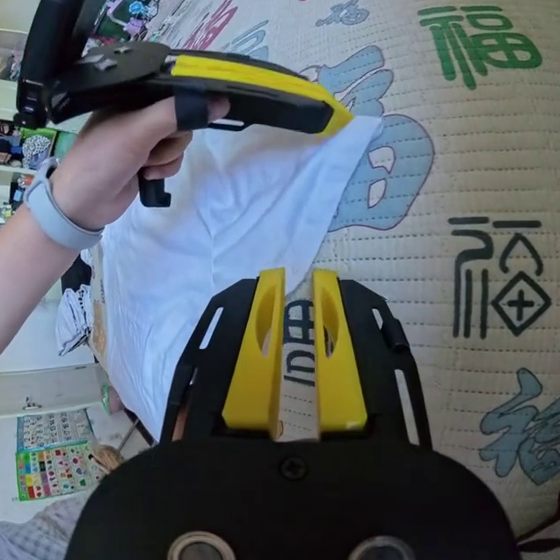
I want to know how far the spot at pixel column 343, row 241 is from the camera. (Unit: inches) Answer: 7.9 in
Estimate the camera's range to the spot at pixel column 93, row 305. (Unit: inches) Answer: 35.0 in
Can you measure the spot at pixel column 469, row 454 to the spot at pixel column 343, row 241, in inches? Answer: 8.2 in
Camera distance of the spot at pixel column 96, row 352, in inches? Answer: 33.7 in
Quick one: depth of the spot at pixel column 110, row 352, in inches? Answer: 26.3 in
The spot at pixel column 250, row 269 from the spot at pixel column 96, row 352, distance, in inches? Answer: 39.4 in
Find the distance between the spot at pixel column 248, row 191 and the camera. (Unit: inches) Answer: 10.4 in
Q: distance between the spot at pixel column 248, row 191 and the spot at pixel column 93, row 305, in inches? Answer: 39.5 in
